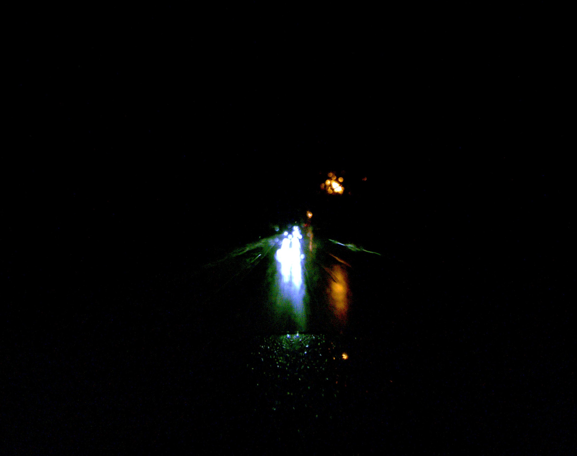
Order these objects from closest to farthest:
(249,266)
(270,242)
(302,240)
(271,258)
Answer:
(249,266)
(271,258)
(270,242)
(302,240)

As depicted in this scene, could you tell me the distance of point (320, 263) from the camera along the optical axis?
9539 mm

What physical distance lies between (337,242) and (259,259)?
1116 centimetres

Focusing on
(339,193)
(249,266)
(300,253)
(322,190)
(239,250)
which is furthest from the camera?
(322,190)

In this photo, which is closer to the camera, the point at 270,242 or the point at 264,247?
the point at 264,247

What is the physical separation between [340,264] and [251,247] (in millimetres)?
10919

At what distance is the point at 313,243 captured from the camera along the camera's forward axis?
2150 cm

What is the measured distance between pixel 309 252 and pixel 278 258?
3.18m

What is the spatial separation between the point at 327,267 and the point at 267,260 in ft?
11.7

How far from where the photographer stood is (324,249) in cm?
1562

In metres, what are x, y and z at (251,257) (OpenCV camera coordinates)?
(-2.26, 1.61, 12.10)

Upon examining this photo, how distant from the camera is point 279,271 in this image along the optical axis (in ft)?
26.4

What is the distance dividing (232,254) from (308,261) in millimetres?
5666

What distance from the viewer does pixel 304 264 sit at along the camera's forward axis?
9.31m

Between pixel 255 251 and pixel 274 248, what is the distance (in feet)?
6.59

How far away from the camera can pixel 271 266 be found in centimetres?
924

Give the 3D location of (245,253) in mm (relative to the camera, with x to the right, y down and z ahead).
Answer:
(-3114, 1662, 14226)

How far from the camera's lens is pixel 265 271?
8276 mm

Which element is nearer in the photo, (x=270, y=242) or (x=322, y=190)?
(x=270, y=242)

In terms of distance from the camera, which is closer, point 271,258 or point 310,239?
point 271,258

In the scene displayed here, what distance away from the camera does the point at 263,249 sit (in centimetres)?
1679

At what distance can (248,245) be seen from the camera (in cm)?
2046

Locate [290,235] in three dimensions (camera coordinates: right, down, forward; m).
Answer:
(0.19, 0.92, 33.24)
